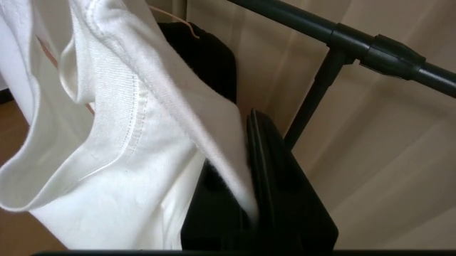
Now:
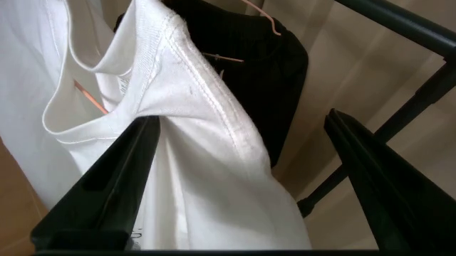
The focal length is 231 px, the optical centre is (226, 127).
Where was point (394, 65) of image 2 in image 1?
[312, 53]
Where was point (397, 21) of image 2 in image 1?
[283, 15]
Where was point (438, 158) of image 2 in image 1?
[365, 131]
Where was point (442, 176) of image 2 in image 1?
[371, 145]
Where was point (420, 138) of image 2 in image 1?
[348, 115]
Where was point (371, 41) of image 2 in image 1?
[288, 33]
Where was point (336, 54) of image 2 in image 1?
[262, 49]
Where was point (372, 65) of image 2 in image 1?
[295, 55]
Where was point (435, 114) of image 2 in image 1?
[354, 91]
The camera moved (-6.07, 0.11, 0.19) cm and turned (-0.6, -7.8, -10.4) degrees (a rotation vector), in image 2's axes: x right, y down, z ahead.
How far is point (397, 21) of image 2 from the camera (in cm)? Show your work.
Match in image 1: (283, 15)
Lens distortion: small
Corrected for the turn = (283, 15) rotated by (0.6, 7.8, 10.4) degrees = (339, 22)
Parallax in x = 339 − 397 = -58 px
Pixels from centre = 339 − 226 = 113 px
Depth = (focal length × move right − pixels from centre × move ahead) / parallax = (231 × (-6.07) − 113 × 0.19) / (-58) = (-1402.17 − 21.47) / (-58) = -1423.64 / (-58) = 24.5 cm
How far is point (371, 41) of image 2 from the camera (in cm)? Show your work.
Match in image 1: (288, 33)
Lens distortion: small
Corrected for the turn = (288, 33) rotated by (0.6, 7.8, 10.4) degrees = (341, 42)
Parallax in x = 341 − 371 = -30 px
Pixels from centre = 341 − 226 = 115 px
Depth = (focal length × move right − pixels from centre × move ahead) / parallax = (231 × (-6.07) − 115 × 0.19) / (-30) = (-1402.17 − 21.85) / (-30) = -1424.02 / (-30) = 47.5 cm
